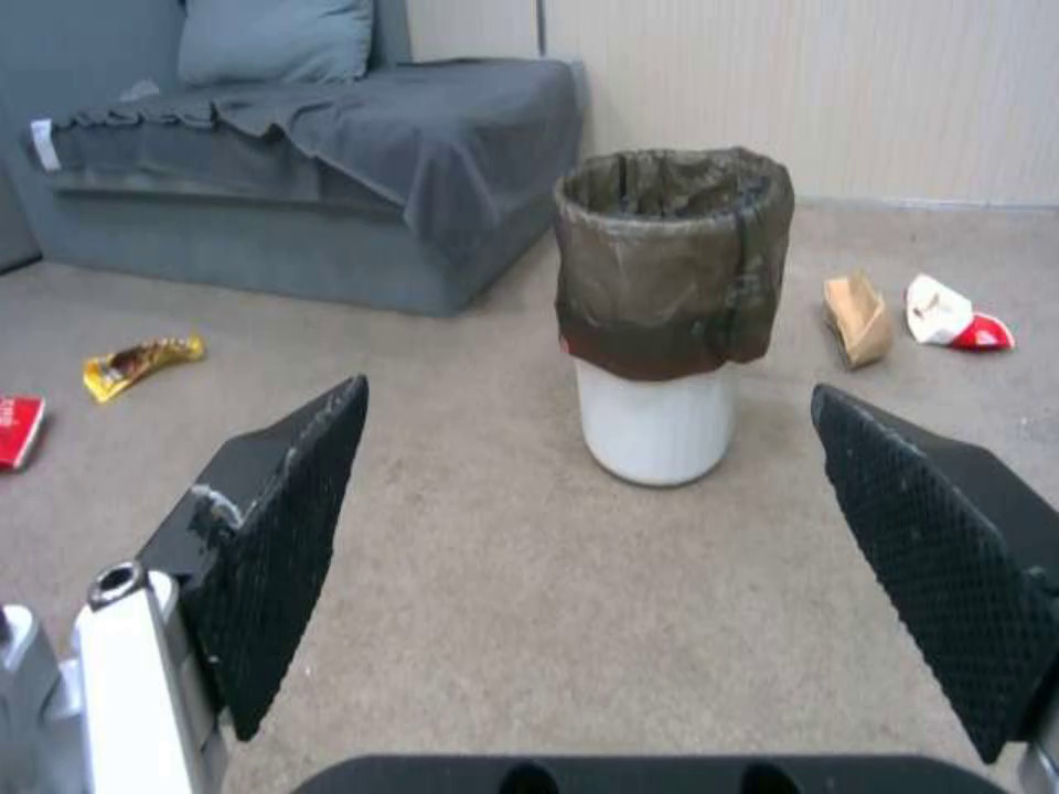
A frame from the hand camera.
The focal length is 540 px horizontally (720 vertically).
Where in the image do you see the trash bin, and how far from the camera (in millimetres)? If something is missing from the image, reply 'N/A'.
(666, 313), 552 mm
